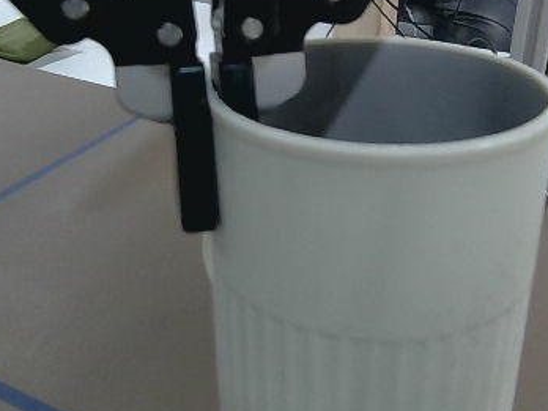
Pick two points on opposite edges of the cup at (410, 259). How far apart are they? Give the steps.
Actual size ~ 7.0 cm
Edges: (213, 259), (534, 259)
Apparent size = 534 - 213 = 321 px
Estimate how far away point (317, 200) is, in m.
0.14
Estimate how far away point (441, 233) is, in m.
0.14
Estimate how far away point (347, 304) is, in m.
0.14
